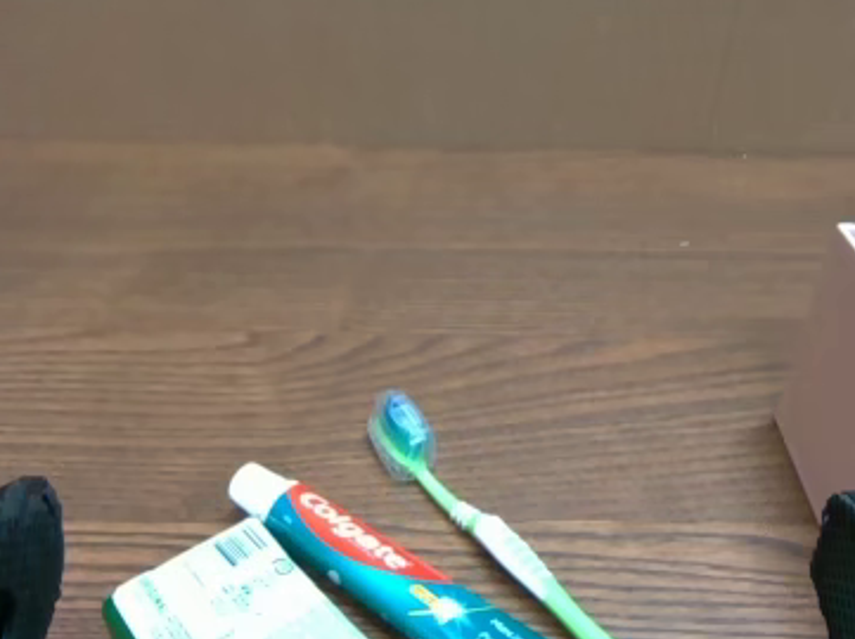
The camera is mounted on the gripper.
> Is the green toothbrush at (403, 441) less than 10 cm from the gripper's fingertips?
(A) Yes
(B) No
B
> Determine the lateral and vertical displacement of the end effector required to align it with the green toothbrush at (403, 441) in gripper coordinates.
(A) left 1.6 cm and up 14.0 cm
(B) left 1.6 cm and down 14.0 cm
B
